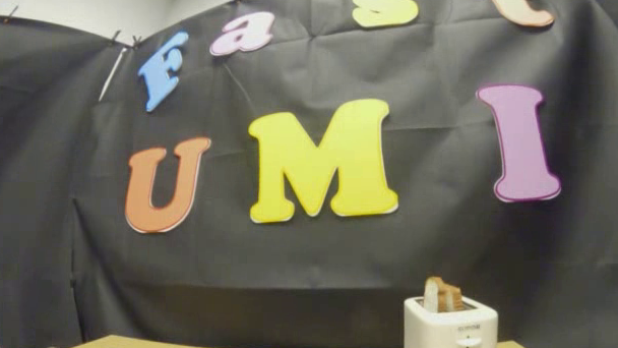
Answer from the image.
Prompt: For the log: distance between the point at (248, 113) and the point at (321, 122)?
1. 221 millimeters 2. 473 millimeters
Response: 1

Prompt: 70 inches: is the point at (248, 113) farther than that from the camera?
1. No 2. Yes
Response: 1

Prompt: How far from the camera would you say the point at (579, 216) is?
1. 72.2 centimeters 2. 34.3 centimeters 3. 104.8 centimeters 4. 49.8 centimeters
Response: 4

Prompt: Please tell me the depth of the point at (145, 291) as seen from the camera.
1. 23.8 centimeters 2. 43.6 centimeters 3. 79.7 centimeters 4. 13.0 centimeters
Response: 3

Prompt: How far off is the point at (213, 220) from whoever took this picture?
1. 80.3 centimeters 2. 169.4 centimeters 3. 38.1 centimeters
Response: 1

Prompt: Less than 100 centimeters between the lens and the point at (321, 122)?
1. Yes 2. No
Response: 1

